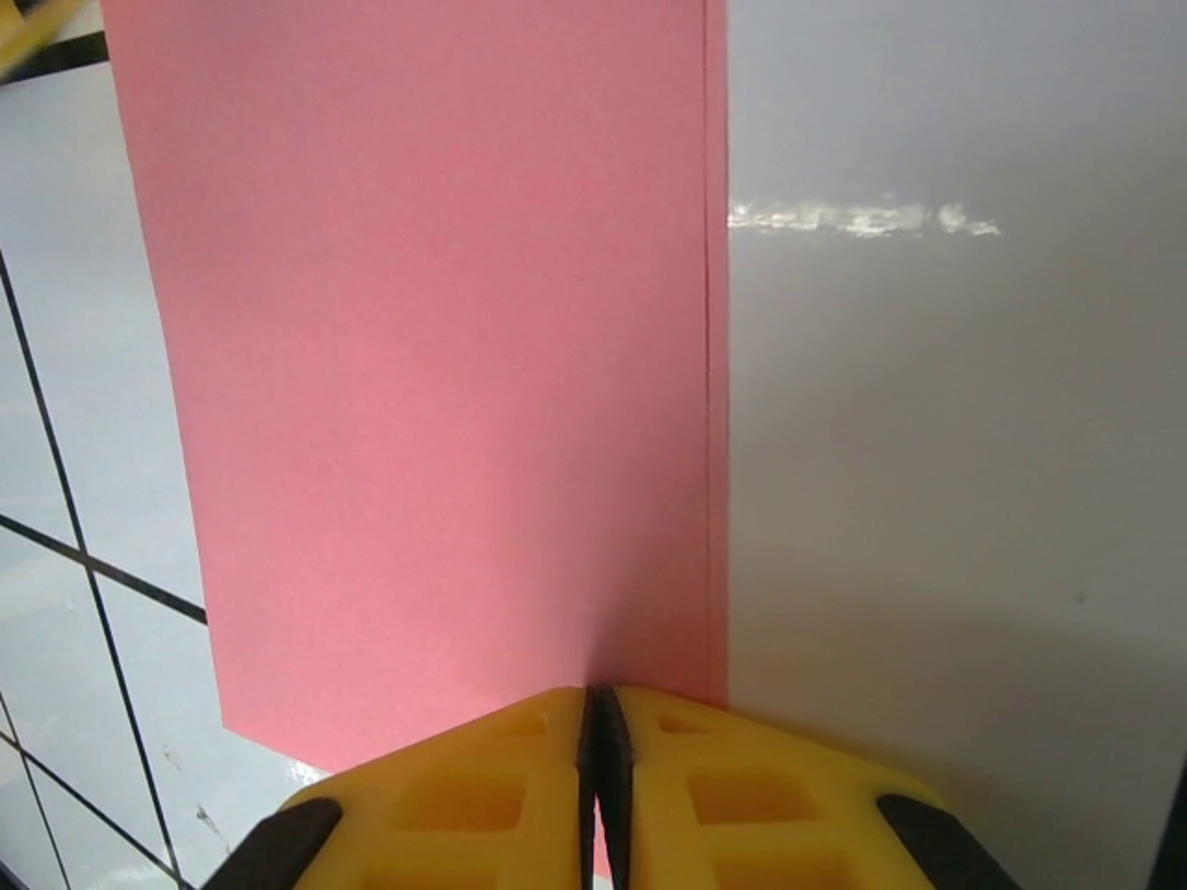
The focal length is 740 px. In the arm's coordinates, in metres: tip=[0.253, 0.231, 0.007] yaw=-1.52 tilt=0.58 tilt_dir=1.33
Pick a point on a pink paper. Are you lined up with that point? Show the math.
Pink paper: pixel (434, 217)
Going straight down, the gripper lands at: (609, 723)
Offset right in the picture ≈ -0.020 m
Offset up in the picture ≈ 0.061 m
Picture right, in the arm's axes = (cos(yaw), sin(yaw)) = (cos(-1.52), sin(-1.52)) = (0.051, -0.999)
Picture up, in the arm's axes = (-sin(yaw), cos(yaw)) = (0.999, 0.051)
Move = offset right * picture right + offset up * picture up = -0.020 * (0.051, -0.999) + 0.061 * (0.999, 0.051) = (0.060, 0.023) m
Target = tip + move = (0.253, 0.231) + (0.060, 0.023) = (0.313, 0.254) m
Distance to move = sqrt(0.060^2 + 0.023^2) = 0.064 m
Lined up (within 0.02 m)? 0.064 >= 0.02, so no
